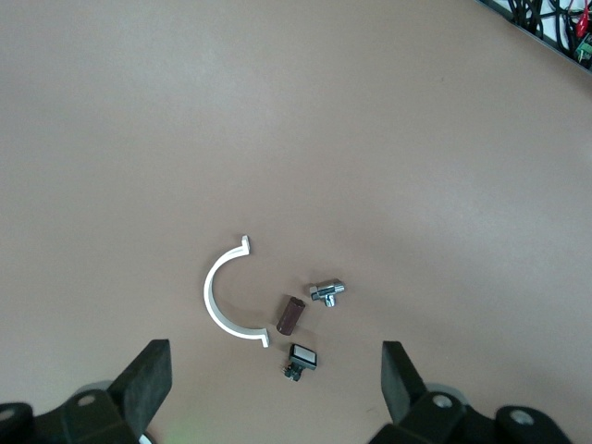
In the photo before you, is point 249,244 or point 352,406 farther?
point 352,406

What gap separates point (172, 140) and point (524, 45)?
0.57m

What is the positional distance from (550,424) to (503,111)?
0.59 metres

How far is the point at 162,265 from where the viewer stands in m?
0.62

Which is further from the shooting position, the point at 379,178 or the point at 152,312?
the point at 152,312

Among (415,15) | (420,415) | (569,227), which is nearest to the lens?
(420,415)

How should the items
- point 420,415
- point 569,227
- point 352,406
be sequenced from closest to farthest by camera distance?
point 420,415 → point 569,227 → point 352,406

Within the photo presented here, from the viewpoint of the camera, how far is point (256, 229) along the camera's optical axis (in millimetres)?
608

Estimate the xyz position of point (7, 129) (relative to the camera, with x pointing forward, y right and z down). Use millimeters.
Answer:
(572, -468, -154)

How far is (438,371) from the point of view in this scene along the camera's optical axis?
66.5 centimetres

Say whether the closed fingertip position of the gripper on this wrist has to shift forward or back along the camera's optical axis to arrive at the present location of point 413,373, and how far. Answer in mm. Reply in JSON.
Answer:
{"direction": "back", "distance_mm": 39}

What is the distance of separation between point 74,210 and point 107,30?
0.29m

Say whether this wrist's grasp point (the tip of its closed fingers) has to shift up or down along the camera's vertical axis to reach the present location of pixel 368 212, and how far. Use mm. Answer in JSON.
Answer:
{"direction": "up", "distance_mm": 85}

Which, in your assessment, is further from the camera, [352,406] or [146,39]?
[352,406]

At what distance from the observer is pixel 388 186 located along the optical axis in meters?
0.59

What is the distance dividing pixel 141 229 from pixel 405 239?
449 millimetres

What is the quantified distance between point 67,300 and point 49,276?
2.06 inches

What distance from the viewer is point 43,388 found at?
0.67m

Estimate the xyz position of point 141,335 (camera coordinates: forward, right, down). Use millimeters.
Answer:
(647, -287, 199)

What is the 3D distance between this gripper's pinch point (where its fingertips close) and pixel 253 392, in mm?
572

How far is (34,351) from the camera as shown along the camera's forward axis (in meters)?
0.65

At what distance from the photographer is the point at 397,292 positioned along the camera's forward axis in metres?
0.63

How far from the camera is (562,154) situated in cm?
58.3

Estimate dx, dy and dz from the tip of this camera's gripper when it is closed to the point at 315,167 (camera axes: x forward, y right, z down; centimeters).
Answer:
(42.3, 3.8, -15.7)

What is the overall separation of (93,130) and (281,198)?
32.1cm

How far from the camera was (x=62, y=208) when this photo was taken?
1.965 ft

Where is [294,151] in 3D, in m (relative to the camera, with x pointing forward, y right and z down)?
(0.581, -0.007, -0.121)
